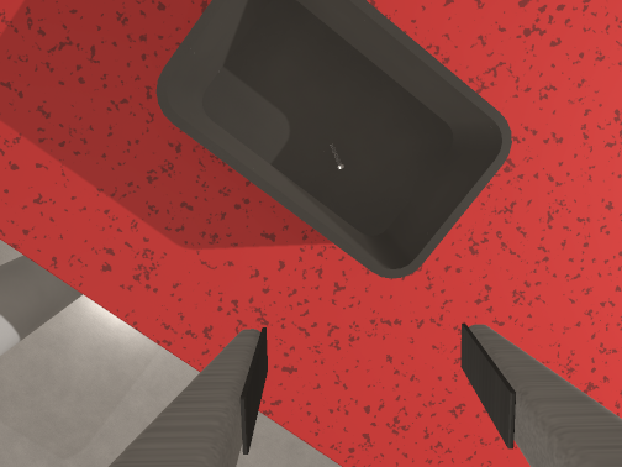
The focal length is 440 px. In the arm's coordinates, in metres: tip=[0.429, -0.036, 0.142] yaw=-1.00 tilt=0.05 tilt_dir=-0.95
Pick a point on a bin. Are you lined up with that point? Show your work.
Bin: pixel (338, 89)
Spot straight below the gripper: (335, 242)
Gap right in the picture ≈ 0.009 m
Gap up in the picture ≈ 0.088 m
Picture right, in the arm's axes = (cos(yaw), sin(yaw)) = (cos(-1.00), sin(-1.00)) = (0.540, -0.841)
Picture up, in the arm's axes = (-sin(yaw), cos(yaw)) = (0.841, 0.540)
Move = gap right × picture right + gap up × picture up = 0.009 × (0.540, -0.841) + 0.088 × (0.841, 0.540) = (0.079, 0.040) m
New position = tip + move = (0.429, -0.036) + (0.079, 0.040) = (0.508, 0.004) m
Distance to move = √(0.079² + 0.040²) = 0.089 m
Lined up (within 0.02 m)? 0.089 ≥ 0.02, so no
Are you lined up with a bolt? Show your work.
Bolt: pixel (337, 158)
Spot straight below the gripper: (335, 242)
Gap right in the picture ≈ 0.008 m
Gap up in the picture ≈ 0.041 m
Picture right, in the arm's axes = (cos(yaw), sin(yaw)) = (cos(-1.00), sin(-1.00)) = (0.540, -0.841)
Picture up, in the arm's axes = (-sin(yaw), cos(yaw)) = (0.841, 0.540)
Move = gap right × picture right + gap up × picture up = 0.008 × (0.540, -0.841) + 0.041 × (0.841, 0.540) = (0.039, 0.015) m
New position = tip + move = (0.429, -0.036) + (0.039, 0.015) = (0.468, -0.021) m
Distance to move = √(0.039² + 0.015²) = 0.042 m
Lined up (within 0.02 m)? 0.042 ≥ 0.02, so no
